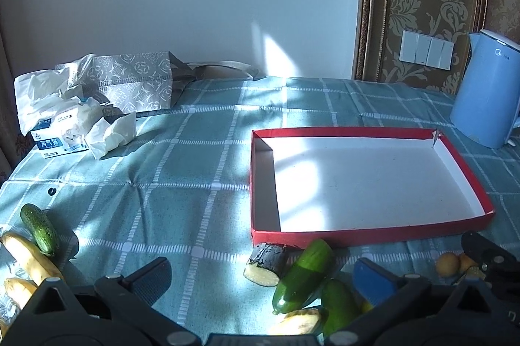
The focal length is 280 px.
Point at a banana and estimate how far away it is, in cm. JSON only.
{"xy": [39, 267], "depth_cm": 22.4}
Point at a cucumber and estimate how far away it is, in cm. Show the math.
Location: (305, 275)
Endpoints: (289, 269), (315, 290)
Size in the image = √((315 - 289)² + (290 - 269)²) = 33 px
True size ≈ 3.0 cm
Depth = focal length · true size / size in the image = 280 · 3.0 / 33 = 25.5 cm
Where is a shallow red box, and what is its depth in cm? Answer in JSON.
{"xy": [346, 186], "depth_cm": 34.6}
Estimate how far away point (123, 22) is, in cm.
63.9
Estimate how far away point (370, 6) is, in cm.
52.7
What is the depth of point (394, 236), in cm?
27.1
